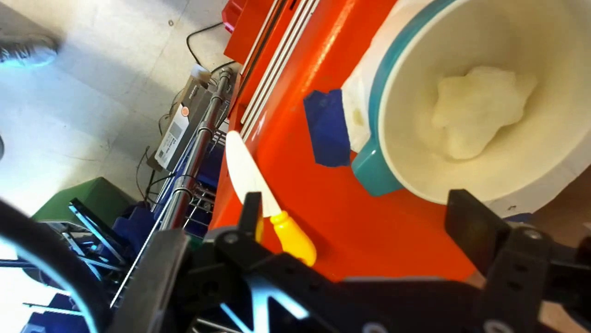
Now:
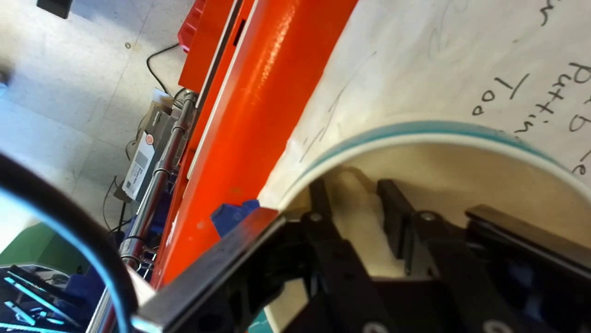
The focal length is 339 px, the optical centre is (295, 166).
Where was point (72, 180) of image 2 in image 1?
[106, 148]
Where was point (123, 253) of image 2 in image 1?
[178, 187]
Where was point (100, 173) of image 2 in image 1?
[133, 143]
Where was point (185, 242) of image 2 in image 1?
[275, 128]
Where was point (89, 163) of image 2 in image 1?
[123, 134]
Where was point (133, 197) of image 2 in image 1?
[164, 165]
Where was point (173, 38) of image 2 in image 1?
[214, 18]
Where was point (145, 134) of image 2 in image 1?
[181, 106]
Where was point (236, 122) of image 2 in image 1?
[332, 24]
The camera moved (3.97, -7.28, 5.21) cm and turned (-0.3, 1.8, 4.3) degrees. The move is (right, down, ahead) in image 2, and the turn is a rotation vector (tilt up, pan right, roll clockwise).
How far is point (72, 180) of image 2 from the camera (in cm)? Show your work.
Same point in image 1: (106, 148)
Lens distortion: small
Corrected for the turn = (106, 148) rotated by (0.3, -1.8, -4.3) degrees = (91, 161)
Shift in x = 91 - 72 = 19 px
Pixels from centre = 91 - 295 = -204 px
Depth = (focal length · move right - pixels from centre · move ahead) / shift = (339 · 3.97 - (-204) · 5.21) / 19 = (1345.83 - (-1062.84)) / 19 = 2408.67 / 19 = 126.8 cm
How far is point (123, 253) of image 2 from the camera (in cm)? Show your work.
Same point in image 1: (178, 187)
Lens distortion: small
Corrected for the turn = (178, 187) rotated by (0.3, -1.8, -4.3) degrees = (168, 195)
Shift in y = 195 - 253 = -58 px
Pixels from centre = 195 - 166 = 29 px
Depth = (focal length · move down - pixels from centre · move ahead) / shift = (339 · (-7.28) - 29 · 5.21) / (-58) = (-2467.92 - 151.09) / (-58) = -2619.01 / (-58) = 45.2 cm
